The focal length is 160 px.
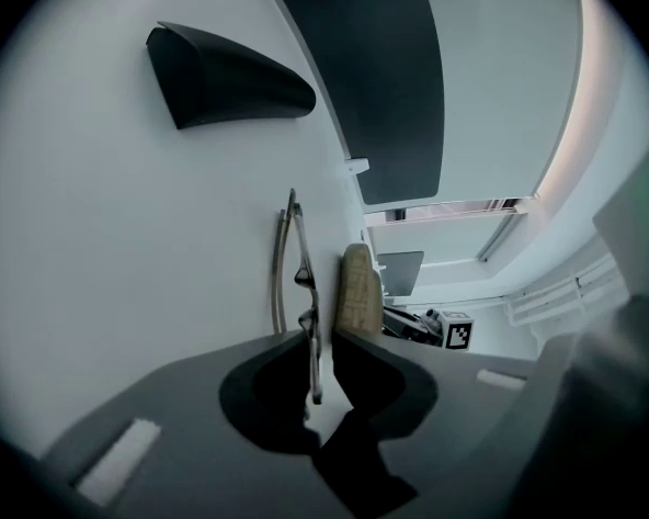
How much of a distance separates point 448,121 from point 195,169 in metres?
0.680

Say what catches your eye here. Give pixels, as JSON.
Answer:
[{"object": "glasses", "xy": [302, 274]}]

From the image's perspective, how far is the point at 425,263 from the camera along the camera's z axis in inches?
54.30

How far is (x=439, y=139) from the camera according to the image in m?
0.289

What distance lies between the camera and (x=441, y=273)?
1.341 meters

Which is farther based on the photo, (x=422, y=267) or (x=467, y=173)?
(x=422, y=267)

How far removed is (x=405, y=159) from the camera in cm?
36.0

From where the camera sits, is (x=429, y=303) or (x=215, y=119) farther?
(x=429, y=303)

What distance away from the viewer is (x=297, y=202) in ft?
0.545

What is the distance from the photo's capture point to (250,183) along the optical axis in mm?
106

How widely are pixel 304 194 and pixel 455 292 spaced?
2.068 m

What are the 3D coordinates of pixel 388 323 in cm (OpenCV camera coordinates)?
(12.3, 12.4, 29.8)

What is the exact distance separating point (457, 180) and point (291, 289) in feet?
2.666

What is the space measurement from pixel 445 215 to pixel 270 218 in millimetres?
1090

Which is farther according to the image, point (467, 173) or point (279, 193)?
point (467, 173)

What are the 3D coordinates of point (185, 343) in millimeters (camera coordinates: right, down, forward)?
(-65, 40, 60)

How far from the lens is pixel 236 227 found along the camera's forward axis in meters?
0.095

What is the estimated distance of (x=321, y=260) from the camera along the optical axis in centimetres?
21.7
